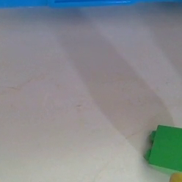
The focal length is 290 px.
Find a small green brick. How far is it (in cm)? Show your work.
Location: (175, 150)
Endpoints: (170, 171), (177, 127)
Size in the image = √((177 − 170)² + (171 − 127)²) = 45 px
True size ≈ 3.3 cm
Depth = focal length × true size / size in the image = 290 × 3.3 / 45 = 21.3 cm
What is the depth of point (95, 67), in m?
0.240
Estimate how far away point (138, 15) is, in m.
0.265
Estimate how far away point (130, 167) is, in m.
0.221
